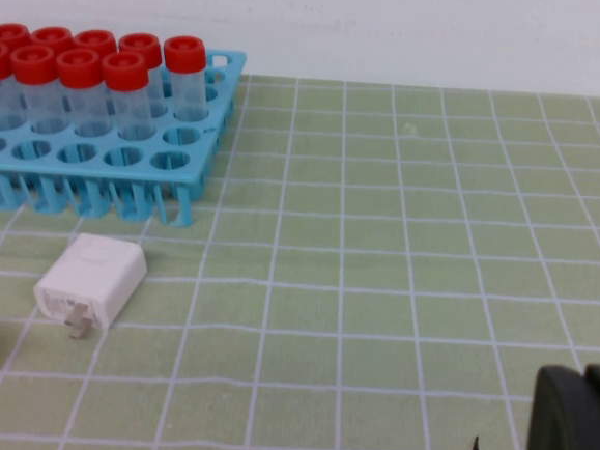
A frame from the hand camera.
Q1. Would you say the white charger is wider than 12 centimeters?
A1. No

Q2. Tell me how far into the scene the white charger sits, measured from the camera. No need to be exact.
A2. About 37 centimeters

